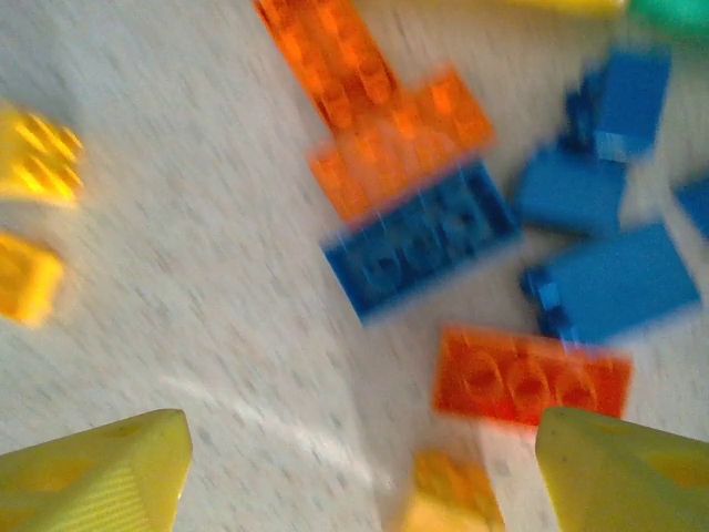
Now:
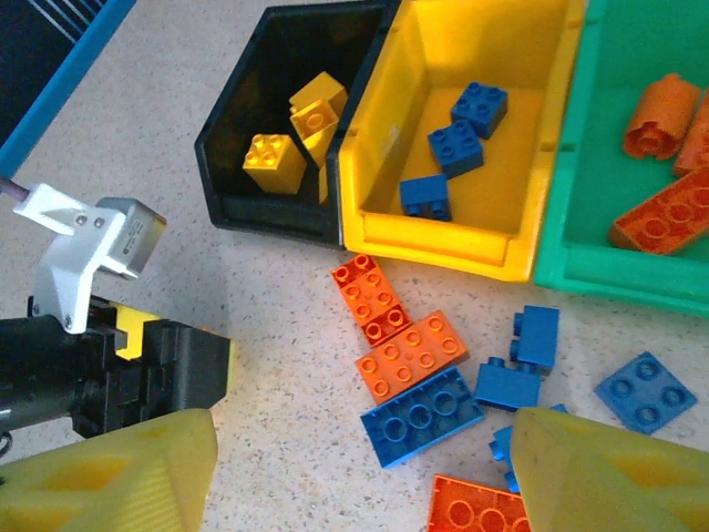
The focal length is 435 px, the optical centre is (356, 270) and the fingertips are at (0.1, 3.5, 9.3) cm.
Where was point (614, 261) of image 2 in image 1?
out of view
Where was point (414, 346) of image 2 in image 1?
[408, 128]
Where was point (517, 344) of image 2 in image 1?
[590, 122]
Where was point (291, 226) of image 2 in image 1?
out of view
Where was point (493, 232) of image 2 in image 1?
out of view
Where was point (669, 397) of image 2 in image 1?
out of view
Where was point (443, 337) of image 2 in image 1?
[458, 112]
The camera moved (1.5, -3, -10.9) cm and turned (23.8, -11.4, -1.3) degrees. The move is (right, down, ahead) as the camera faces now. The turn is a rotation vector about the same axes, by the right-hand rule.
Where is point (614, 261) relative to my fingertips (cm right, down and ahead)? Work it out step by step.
Same point in image 1: out of view, so can't triangulate
Estimated depth ≈ 22.3 cm
Right of the camera ≈ 13.4 cm
Down from the camera ≈ -0.5 cm
Offset = (right, down, depth) − fingertips = (13.4, -0.5, 22.3) − (0.1, 3.5, 9.3) = (13.3, -4.0, 13.0) cm
Would the fingertips close on that exact spot? no
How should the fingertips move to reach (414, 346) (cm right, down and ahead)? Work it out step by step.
Same point in image 1: (408, 128)
Lens distortion: small
Corrected for the turn = (408, 128) rotated by (-23.8, 11.4, 1.3) degrees = (497, 314)
Disparity in x = 497 − 414 = 83 px
Pixels from centre = 497 − 356 = 141 px
Depth = (focal length × move right − pixels from centre × move ahead) ÷ disparity = (435 × 1.5 − 141 × (-10.9)) ÷ 83 = (652.5 − (-1536.9)) ÷ 83 = 2189.4 ÷ 83 = 26.4 cm
Right of the camera = (x − centre x) × depth ÷ focal length = (414 − 356) × 26.4 ÷ 435 = 3.5 cm
Down from the camera = (y − centre y) × depth ÷ focal length = (346 − 270) × 26.4 ÷ 435 = 4.6 cm
Offset = (right, down, depth) − fingertips = (3.5, 4.6, 26.4) − (0.1, 3.5, 9.3) = (3.4, 1.1, 17.1) cm
Would the fingertips close on that exact spot? no
